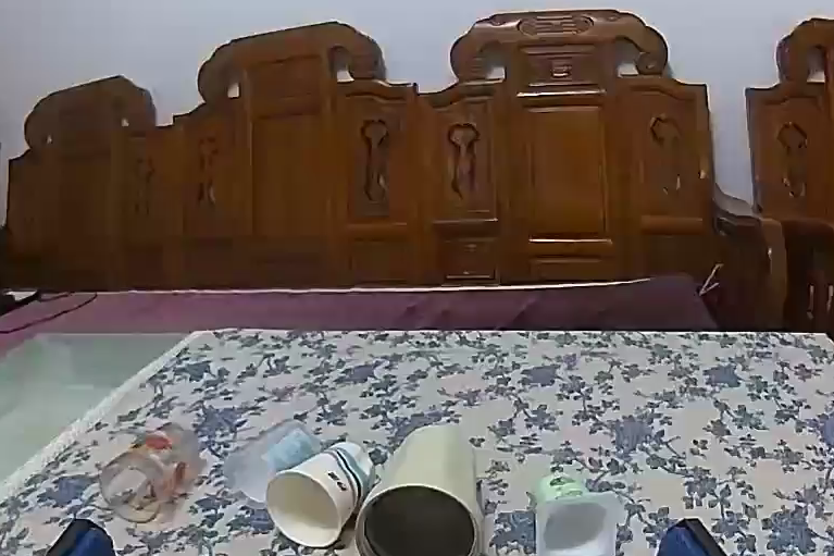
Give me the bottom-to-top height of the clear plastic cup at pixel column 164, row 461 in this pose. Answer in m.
0.059

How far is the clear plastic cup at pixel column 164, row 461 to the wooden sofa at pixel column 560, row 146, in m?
1.231

